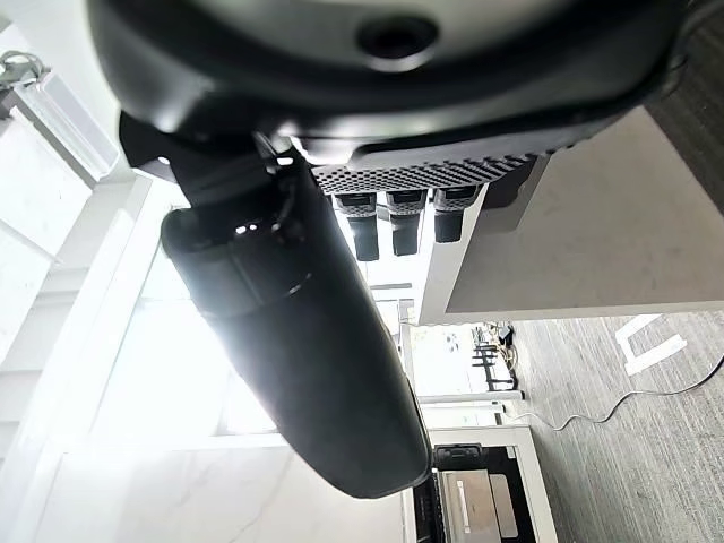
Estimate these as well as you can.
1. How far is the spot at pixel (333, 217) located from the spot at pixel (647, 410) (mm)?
That's roughly 1424 millimetres.
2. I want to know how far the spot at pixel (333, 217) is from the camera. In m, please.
Around 0.065 metres.
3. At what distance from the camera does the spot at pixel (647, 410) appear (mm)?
1075 millimetres from the camera.
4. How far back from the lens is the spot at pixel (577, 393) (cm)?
I'd estimate 146.4 centimetres.
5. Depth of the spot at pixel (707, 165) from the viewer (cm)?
Roughly 80.4 centimetres from the viewpoint.
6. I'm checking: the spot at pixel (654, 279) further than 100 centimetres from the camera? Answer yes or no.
No.
